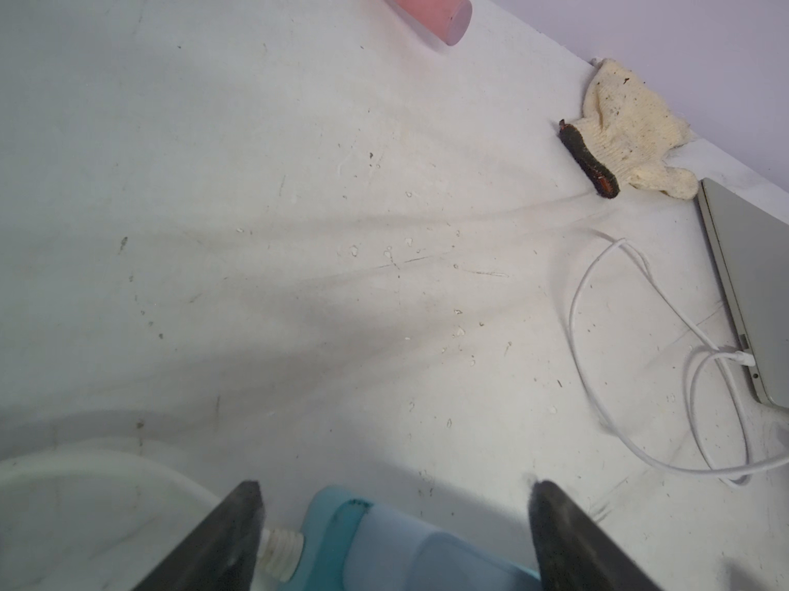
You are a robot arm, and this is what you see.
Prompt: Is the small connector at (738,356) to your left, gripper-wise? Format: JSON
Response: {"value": false}

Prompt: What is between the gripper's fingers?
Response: A light blue object with a white tube

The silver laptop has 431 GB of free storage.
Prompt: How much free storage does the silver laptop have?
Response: The silver laptop has 431 GB of free storage.

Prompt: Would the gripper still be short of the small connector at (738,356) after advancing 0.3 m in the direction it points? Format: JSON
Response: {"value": false}

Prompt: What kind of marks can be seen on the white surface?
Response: Dark specks, scratches and chips

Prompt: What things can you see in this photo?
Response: There is a cream glove, a closed silver laptop, a white cable, a pinkish-red object, and a light blue object with a white tube by the gripper's dark fingers.

